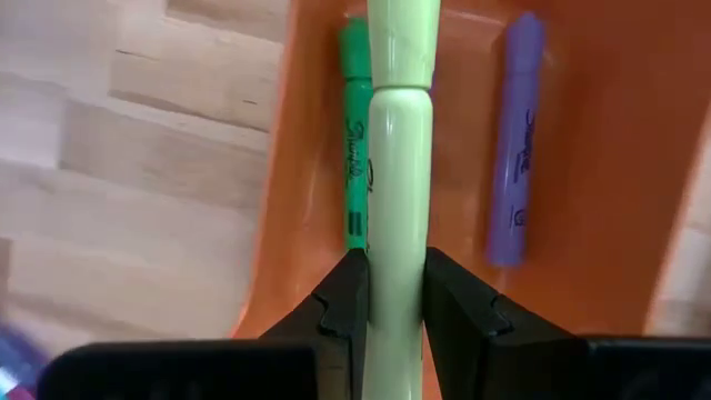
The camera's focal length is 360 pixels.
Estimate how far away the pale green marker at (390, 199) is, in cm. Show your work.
True size ≈ 1.5 cm
Edge pixels: (369, 199), (429, 200)
Size in the image = √((429 - 369)² + (200 - 199)²) = 60 px
Distance from the camera = focal length · true size / size in the image = 360 · 1.5 / 60 = 9.0 cm
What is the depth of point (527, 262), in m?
0.182
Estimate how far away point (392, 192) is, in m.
0.089
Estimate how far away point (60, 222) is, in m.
0.196
